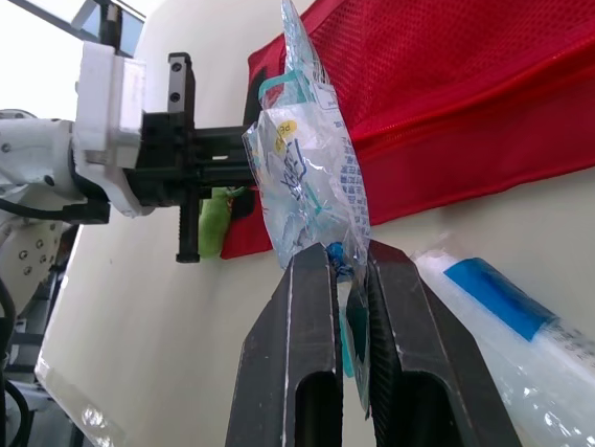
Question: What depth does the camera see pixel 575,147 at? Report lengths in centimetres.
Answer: 13.6

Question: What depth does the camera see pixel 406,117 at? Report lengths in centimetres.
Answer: 18.4

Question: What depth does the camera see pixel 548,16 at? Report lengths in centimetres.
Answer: 14.6

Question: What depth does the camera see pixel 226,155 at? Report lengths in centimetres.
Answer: 24.5

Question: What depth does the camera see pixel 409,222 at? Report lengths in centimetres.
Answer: 18.0

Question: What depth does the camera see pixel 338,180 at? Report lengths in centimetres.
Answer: 10.2

